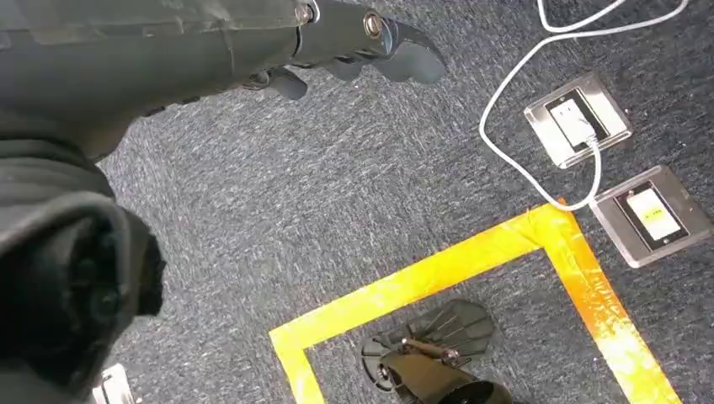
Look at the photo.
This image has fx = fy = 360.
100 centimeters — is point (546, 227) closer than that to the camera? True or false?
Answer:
true
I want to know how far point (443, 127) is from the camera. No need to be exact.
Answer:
57 centimeters.
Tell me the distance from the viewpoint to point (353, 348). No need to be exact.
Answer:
Maybe 61 centimeters.
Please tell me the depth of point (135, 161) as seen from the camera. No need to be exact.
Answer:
Point (135, 161) sits about 80 centimeters away.
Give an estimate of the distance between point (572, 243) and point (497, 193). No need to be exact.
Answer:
Just about 12 centimeters.
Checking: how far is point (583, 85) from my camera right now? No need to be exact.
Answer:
Around 50 centimeters.
